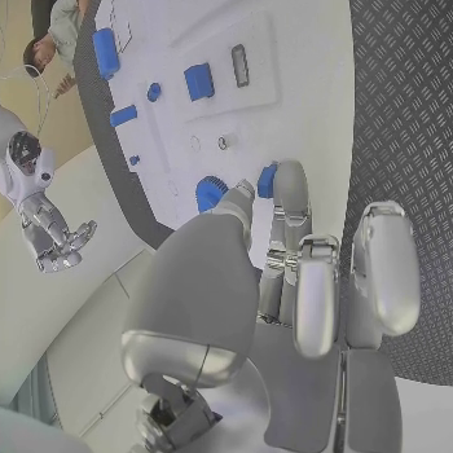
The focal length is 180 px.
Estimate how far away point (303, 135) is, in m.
0.115
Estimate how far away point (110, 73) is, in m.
0.183
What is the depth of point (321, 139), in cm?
10.9
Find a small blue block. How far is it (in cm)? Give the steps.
Pixel: (198, 78)
Edges: (195, 65), (203, 98)
Apparent size = sqrt((203 - 195)^2 + (98 - 65)^2) = 34 px
Real size ≈ 2.3 cm
Distance = focal length * real size / apparent size = 180 * 2.3 / 34 = 12.2 cm
